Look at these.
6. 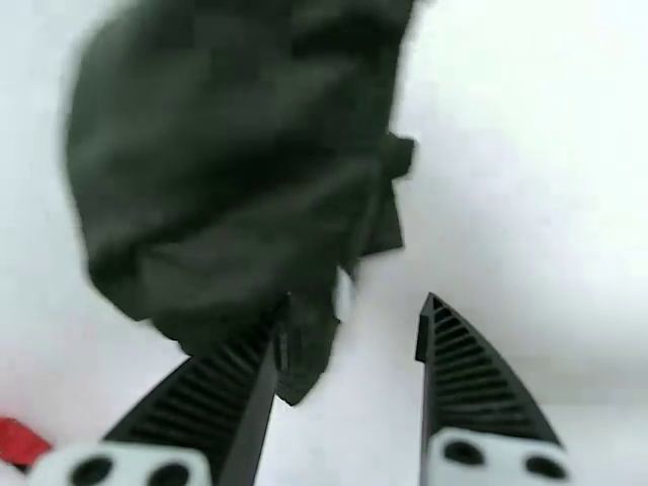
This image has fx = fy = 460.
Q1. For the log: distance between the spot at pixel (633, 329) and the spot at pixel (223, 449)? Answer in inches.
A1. 9.0 in

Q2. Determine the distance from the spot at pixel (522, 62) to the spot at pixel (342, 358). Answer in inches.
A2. 6.7 in

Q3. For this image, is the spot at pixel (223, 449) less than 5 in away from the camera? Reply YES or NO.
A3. YES

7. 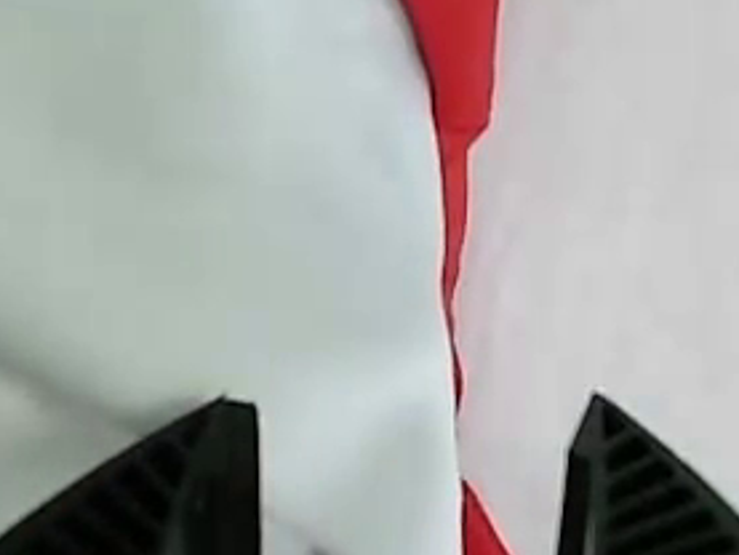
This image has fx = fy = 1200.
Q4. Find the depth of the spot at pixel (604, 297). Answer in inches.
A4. 7.3 in

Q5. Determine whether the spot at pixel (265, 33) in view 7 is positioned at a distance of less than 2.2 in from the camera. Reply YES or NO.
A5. NO

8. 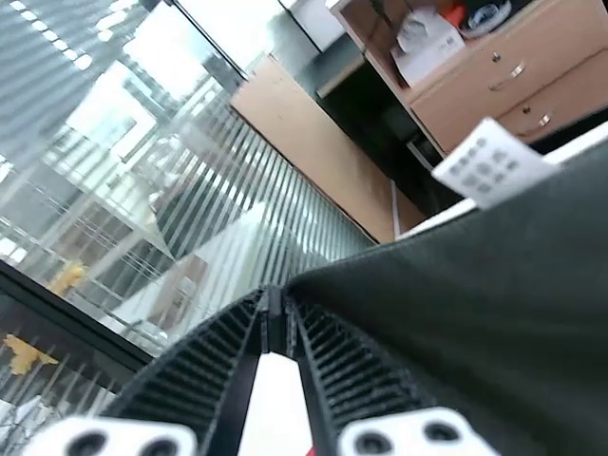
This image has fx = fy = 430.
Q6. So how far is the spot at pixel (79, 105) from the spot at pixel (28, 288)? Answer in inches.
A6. 25.8 in

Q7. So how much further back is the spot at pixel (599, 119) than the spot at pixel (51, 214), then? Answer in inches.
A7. 11.5 in

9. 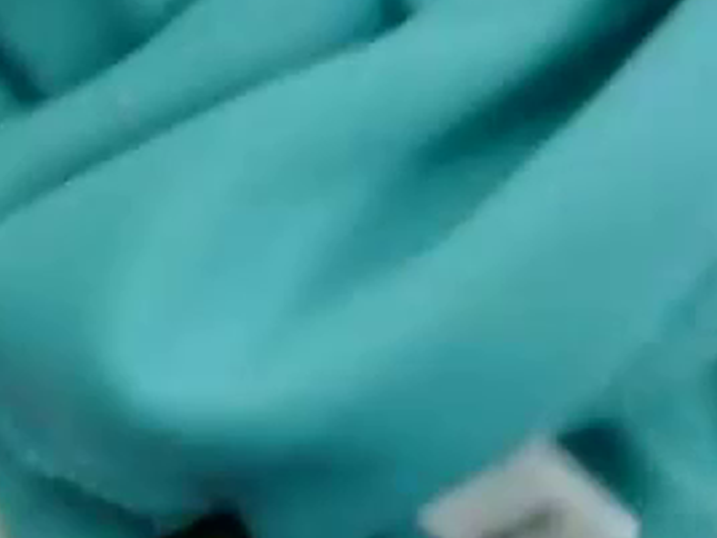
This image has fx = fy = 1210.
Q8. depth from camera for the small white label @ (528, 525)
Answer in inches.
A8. 4.5 in

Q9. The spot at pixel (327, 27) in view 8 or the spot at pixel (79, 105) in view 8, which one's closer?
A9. The spot at pixel (79, 105) in view 8

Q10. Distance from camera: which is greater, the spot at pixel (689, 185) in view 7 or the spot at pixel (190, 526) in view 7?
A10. The spot at pixel (689, 185) in view 7

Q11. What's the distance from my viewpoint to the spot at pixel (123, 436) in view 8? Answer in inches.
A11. 2.8 in

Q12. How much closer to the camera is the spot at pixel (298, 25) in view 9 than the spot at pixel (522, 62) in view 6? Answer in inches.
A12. 3.3 in

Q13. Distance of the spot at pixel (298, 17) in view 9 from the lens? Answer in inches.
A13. 5.1 in

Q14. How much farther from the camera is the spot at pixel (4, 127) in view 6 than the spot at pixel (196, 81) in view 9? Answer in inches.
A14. 4.3 in

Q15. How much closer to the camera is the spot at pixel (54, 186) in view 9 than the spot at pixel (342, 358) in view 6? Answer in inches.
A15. 4.5 in

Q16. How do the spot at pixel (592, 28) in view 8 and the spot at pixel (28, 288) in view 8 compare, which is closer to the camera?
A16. The spot at pixel (28, 288) in view 8

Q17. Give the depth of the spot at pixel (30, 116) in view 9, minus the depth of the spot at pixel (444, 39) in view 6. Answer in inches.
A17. -3.0 in

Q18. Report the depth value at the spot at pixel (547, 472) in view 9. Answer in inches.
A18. 4.4 in

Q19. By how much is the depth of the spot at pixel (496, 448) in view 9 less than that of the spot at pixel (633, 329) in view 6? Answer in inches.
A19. 4.6 in

